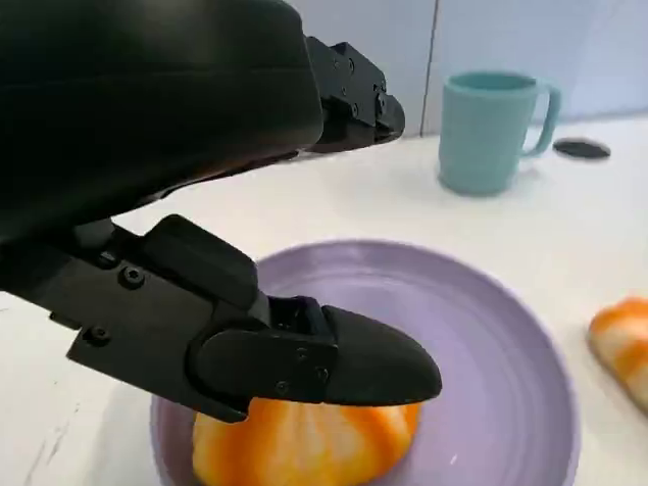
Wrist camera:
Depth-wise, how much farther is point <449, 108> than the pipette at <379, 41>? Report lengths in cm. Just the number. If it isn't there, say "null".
null
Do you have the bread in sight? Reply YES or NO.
YES
